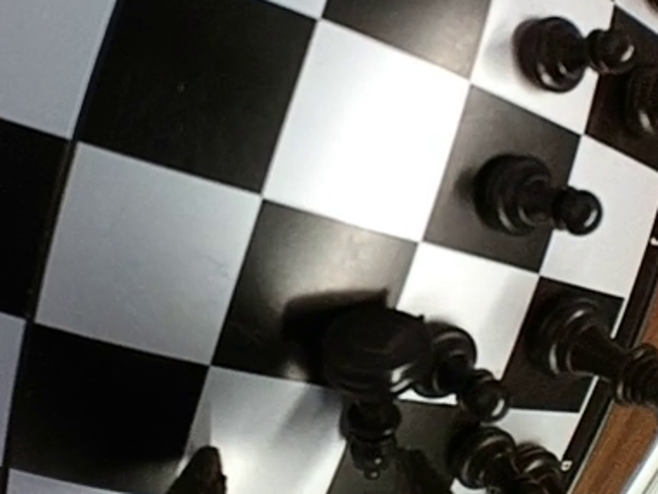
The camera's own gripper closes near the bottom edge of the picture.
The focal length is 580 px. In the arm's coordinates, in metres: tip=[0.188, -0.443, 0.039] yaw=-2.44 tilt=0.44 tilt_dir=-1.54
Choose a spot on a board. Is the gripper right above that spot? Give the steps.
Board: pixel (126, 69)
Spot straight below the gripper: (293, 441)
Offset right in the picture ≈ -0.028 m
Offset up in the picture ≈ 0.069 m
Picture right, in the arm's axes = (cos(yaw), sin(yaw)) = (cos(-2.44), sin(-2.44)) = (-0.764, -0.645)
Picture up, in the arm's axes = (-sin(yaw), cos(yaw)) = (0.645, -0.764)
Move = offset right · picture right + offset up · picture up = -0.028 · (-0.764, -0.645) + 0.069 · (0.645, -0.764) = (0.066, -0.035) m
Goal = tip + move = (0.188, -0.443) + (0.066, -0.035) = (0.254, -0.478) m
Length of the move = √(0.066² + (-0.035)²) = 0.075 m
Lined up (within 0.02 m)? 0.075 ≥ 0.02, so no
